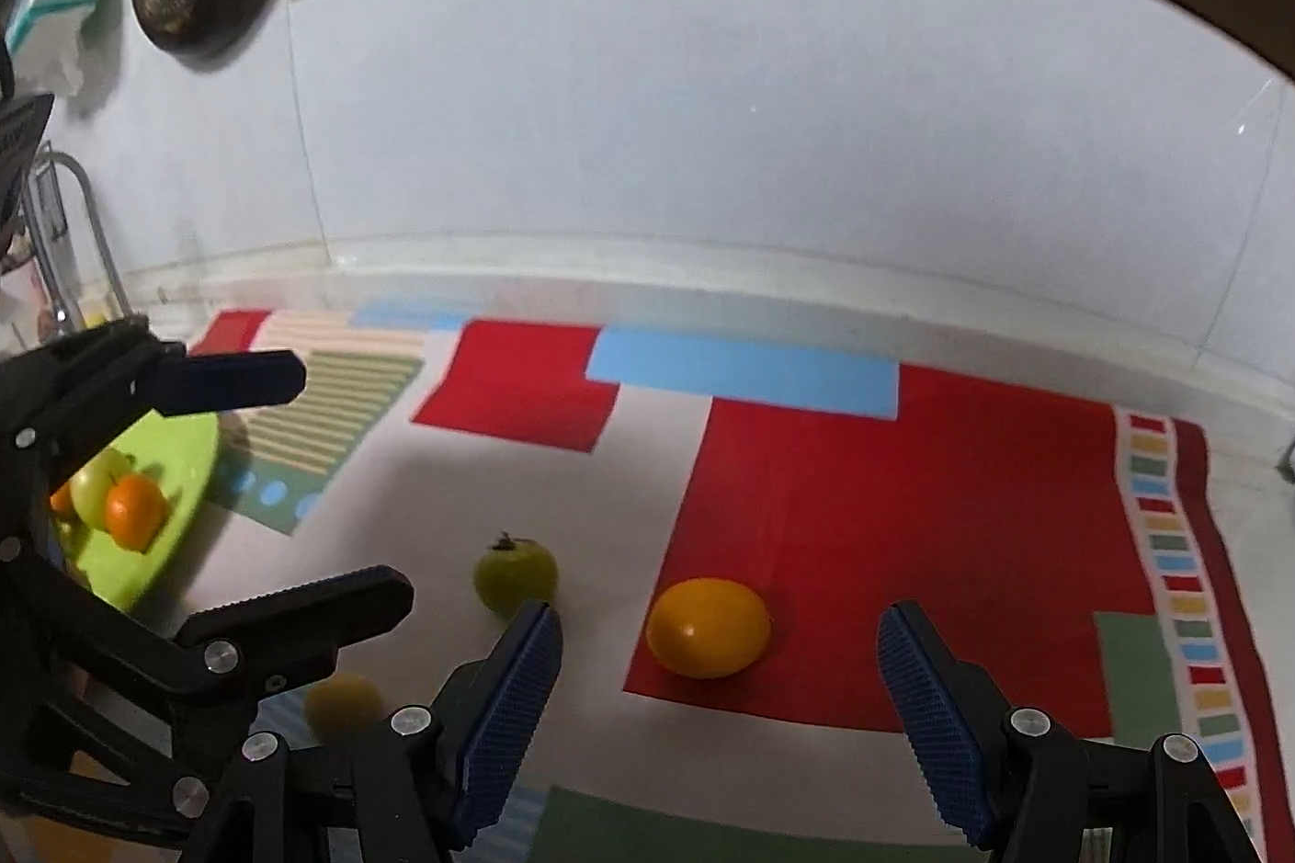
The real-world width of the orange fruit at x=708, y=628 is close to 4.0 cm.
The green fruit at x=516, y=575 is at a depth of 17.4 cm.
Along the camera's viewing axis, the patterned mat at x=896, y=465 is 24.0 cm out.
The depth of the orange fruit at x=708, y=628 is 16.0 cm.
